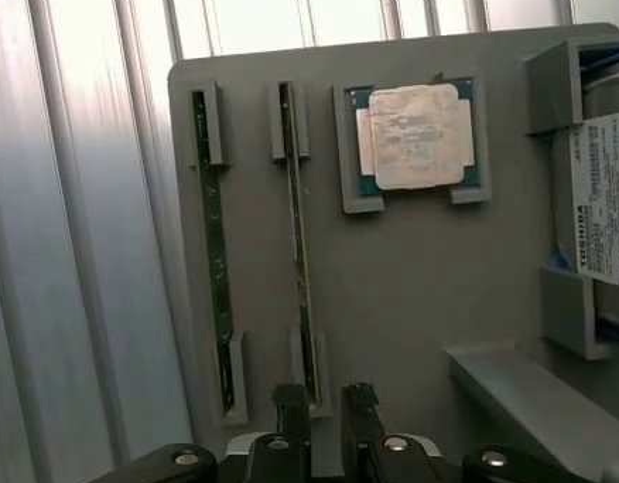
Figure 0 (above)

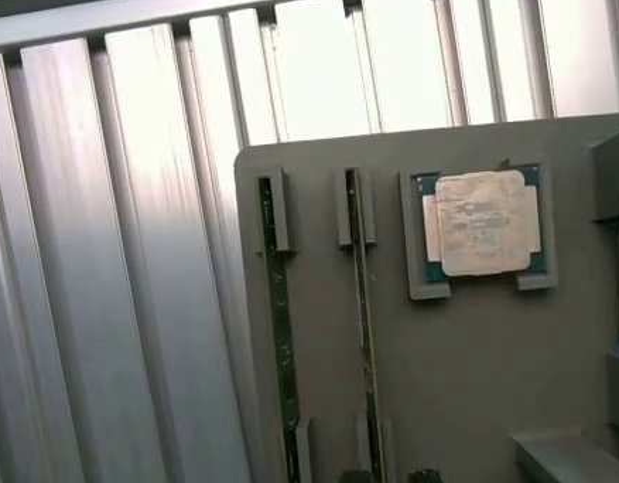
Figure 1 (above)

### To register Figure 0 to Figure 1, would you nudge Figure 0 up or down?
down

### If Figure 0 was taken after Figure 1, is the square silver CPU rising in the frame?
yes

